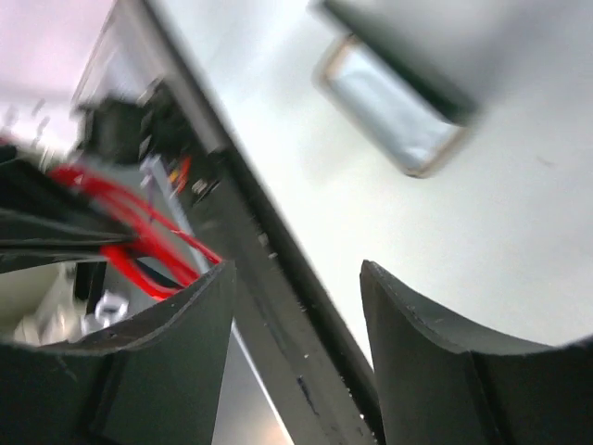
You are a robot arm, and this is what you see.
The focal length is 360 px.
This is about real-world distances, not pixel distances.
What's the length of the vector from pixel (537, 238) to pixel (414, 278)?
4 in

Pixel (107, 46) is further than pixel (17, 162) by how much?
19 in

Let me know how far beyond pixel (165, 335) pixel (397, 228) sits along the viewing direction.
11 in

